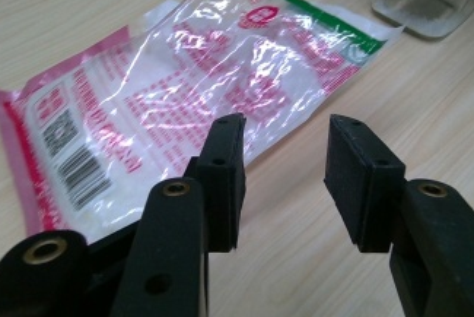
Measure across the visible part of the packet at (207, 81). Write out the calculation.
Actual size ≈ 21.6 cm
Edge pixels: (15, 179), (337, 17)
Size in pixels = √((337 − 15)² + (179 − 17)²) = 360 px
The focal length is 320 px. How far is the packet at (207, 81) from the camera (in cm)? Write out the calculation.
Distance from the camera = focal length × actual size ÷ size in pixels = 320 × 21.6 ÷ 360 = 19.2 cm
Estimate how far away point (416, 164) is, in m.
0.19
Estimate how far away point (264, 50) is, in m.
0.19
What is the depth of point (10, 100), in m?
0.22
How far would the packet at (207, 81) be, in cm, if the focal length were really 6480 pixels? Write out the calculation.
Distance from the camera = focal length × actual size ÷ size in pixels = 6480 × 21.6 ÷ 360 = 388.8 cm
